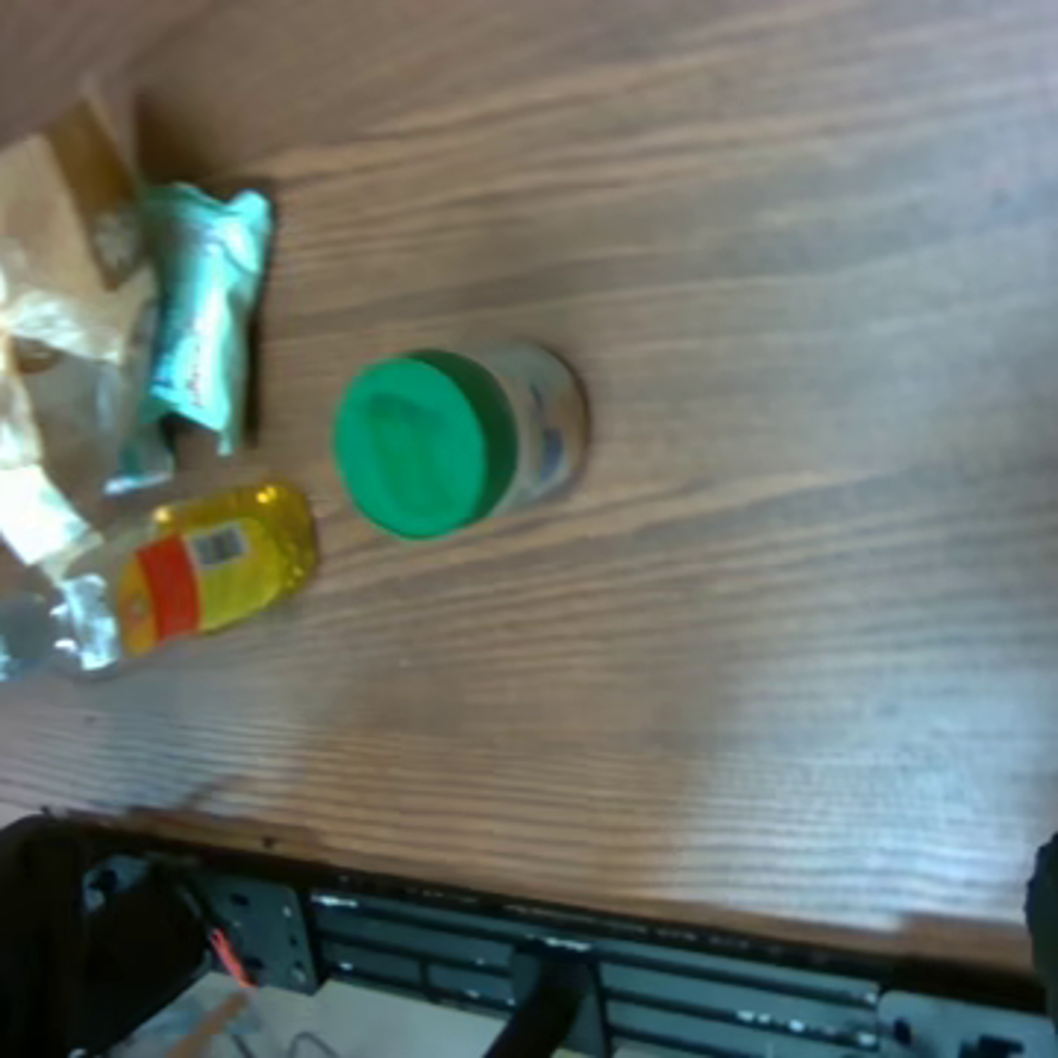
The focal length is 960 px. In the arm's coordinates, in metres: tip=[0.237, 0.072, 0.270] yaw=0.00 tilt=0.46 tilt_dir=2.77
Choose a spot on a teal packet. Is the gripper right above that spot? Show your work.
Teal packet: pixel (207, 233)
Where the gripper would land: (912, 438)
Offset right in the image ≈ -0.306 m
Offset up in the image ≈ 0.073 m
Image right, in the arm's axes = (cos(yaw), sin(yaw)) = (cos(0.00), sin(0.00)) = (1.000, 0.000)
Image up, in the arm's axes = (-sin(yaw), cos(yaw)) = (0.000, 1.000)
Move = offset right × image right + offset up × image up = -0.306 × (1.000, 0.000) + 0.073 × (0.000, 1.000) = (-0.306, 0.073) m
New position = tip + move = (0.237, 0.072) + (-0.306, 0.073) = (-0.069, 0.145) m
Length of the move = √((-0.306)² + 0.073²) = 0.315 m
Lined up (within 0.02 m)? 0.315 ≥ 0.02, so no
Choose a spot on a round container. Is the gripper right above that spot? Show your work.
Round container: pixel (459, 427)
Where the gripper would land: (912, 438)
Offset right in the image ≈ -0.137 m
Offset up in the image ≈ 0.006 m
Image right, in the arm's axes = (cos(yaw), sin(yaw)) = (cos(0.00), sin(0.00)) = (1.000, 0.000)
Image up, in the arm's axes = (-sin(yaw), cos(yaw)) = (0.000, 1.000)
Move = offset right × image right + offset up × image up = -0.137 × (1.000, 0.000) + 0.006 × (0.000, 1.000) = (-0.137, 0.006) m
New position = tip + move = (0.237, 0.072) + (-0.137, 0.006) = (0.100, 0.078) m
Length of the move = √((-0.137)² + 0.006²) = 0.137 m
Lined up (within 0.02 m)? 0.137 ≥ 0.02, so no
